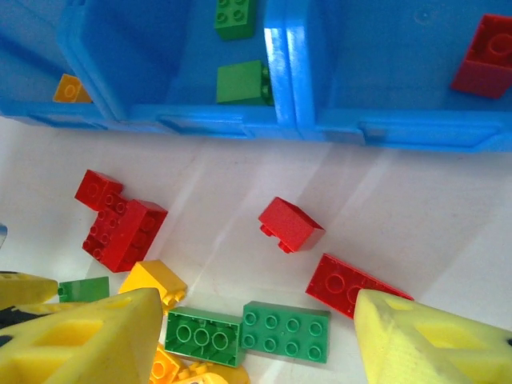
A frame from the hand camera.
[request] To find the yellow cube @ (154, 274) in the image after spotting the green brick @ (294, 332), should I look right or left?
[reply] Left.
[request] Right or left: which direction should I push the yellow cube @ (154, 274) to close its gap with the photo's centre line?
[reply] Right.
[request] Which side of the red lego @ (337, 282) do I put my fingers on to slide it closer to the gripper, left or right, in the camera view?
[reply] Right.
